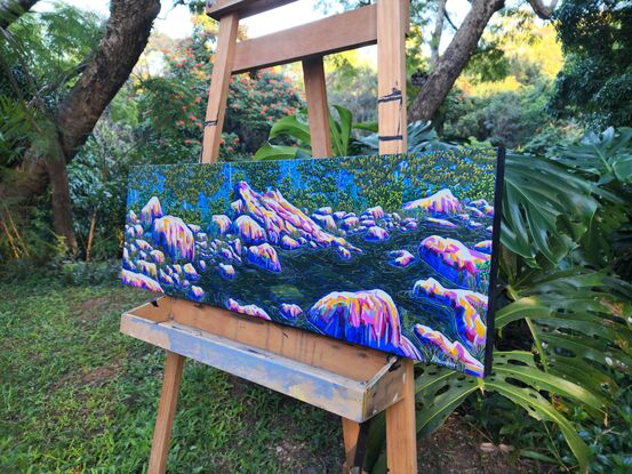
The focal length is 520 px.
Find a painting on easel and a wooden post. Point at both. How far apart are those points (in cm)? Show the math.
Painting on easel: pixel (332, 246), depth ~ 97.9 cm
Wooden post: pixel (220, 87), depth ~ 126.9 cm
Offset in the image plane ~ 46.9 cm
Depth offset = 126.9 - 97.9 = 29.0 cm
Total distance = sqrt(offset in the image plane**2 + depth offset**2) = sqrt(46.9**2 + 29.0**2) = 55.1 cm
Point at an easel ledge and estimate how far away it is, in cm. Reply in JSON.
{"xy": [274, 356], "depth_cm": 110.1}
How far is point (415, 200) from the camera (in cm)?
87.6
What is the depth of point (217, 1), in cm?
127.1
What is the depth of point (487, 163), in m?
0.810
